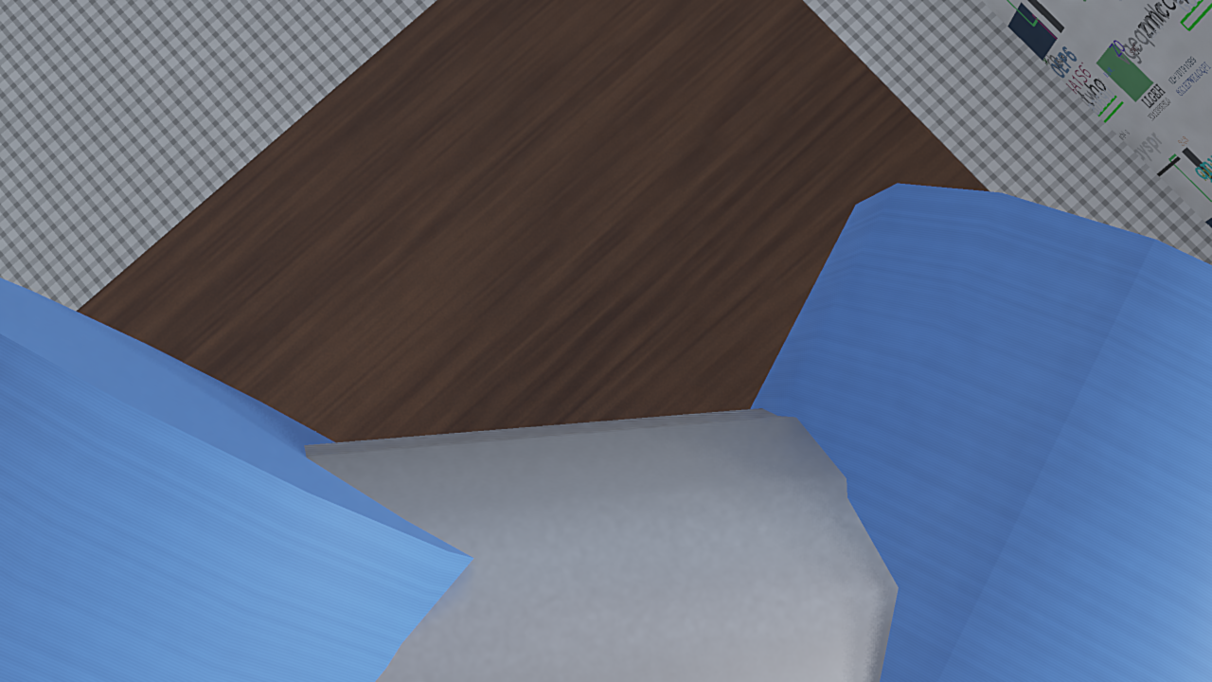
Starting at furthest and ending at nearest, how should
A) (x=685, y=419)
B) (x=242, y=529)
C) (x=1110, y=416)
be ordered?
(x=685, y=419), (x=1110, y=416), (x=242, y=529)

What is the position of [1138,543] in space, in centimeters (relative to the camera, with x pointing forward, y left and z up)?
(17.7, -7.1, -2.7)

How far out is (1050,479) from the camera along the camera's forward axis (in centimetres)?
17.9

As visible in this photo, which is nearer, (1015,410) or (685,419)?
(1015,410)

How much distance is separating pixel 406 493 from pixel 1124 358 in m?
0.10

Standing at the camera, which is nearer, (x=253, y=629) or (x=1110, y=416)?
(x=253, y=629)

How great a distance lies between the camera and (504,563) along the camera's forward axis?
7.02 inches

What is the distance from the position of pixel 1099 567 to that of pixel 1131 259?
0.04m

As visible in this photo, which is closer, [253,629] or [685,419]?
[253,629]

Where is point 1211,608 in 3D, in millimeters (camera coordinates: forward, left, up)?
(177, -80, -35)

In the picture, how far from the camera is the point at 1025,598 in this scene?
0.18m

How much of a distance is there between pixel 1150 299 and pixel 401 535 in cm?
10.5

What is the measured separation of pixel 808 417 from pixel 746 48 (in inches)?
17.20

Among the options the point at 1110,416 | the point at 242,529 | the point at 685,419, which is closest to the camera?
the point at 242,529

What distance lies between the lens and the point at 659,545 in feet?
0.60

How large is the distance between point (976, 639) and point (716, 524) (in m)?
0.04

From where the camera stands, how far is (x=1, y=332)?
6.01 inches

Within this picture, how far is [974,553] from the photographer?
0.18 metres

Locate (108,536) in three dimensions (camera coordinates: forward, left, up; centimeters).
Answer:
(14.8, 5.5, -2.2)

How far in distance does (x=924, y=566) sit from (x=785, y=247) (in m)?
0.43

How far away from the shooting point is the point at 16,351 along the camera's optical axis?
0.15 metres

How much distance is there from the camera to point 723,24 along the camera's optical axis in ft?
2.03

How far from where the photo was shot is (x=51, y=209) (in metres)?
1.28
